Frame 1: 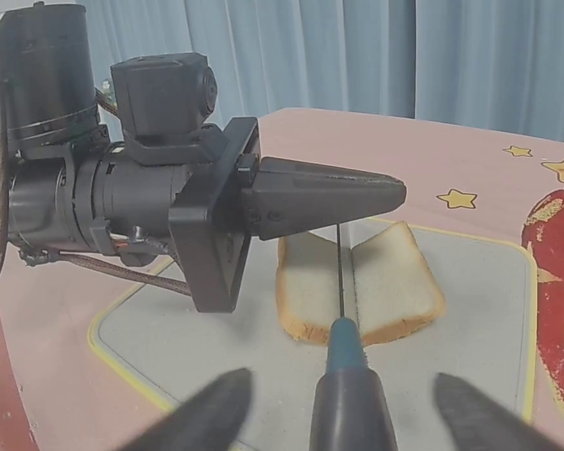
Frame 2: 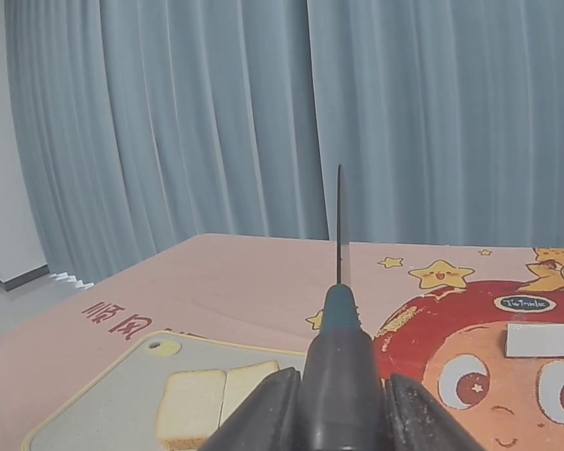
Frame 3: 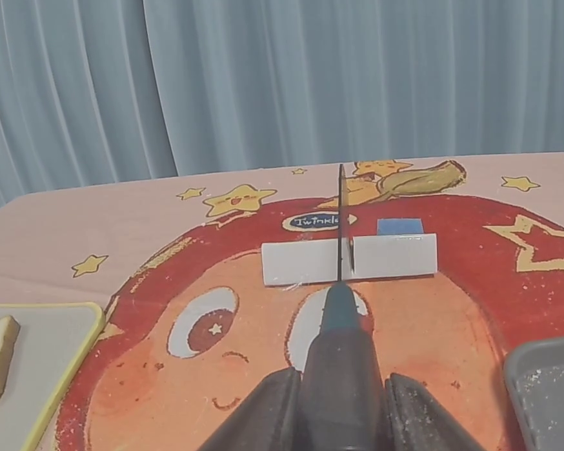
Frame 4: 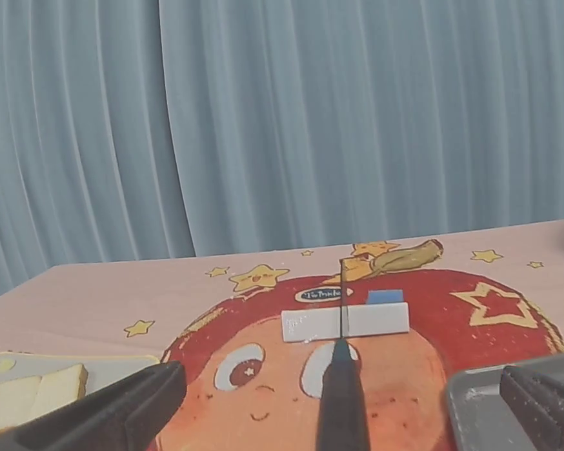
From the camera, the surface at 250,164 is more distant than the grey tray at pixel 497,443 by 89.5 cm.
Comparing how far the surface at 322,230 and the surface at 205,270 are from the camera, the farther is the surface at 322,230.
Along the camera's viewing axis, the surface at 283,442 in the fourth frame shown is 20.0 cm out.
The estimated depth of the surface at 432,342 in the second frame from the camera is 28.3 cm.
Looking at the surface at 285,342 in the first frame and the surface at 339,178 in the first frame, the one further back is the surface at 285,342 in the first frame.
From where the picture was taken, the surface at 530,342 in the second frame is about 22.5 cm away.
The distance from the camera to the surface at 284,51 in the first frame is 124.1 cm.
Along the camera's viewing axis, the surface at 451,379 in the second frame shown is 23.5 cm out.
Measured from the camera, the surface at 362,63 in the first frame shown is 100.2 cm away.
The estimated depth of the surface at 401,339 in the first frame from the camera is 16.7 cm.
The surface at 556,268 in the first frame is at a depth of 18.1 cm.
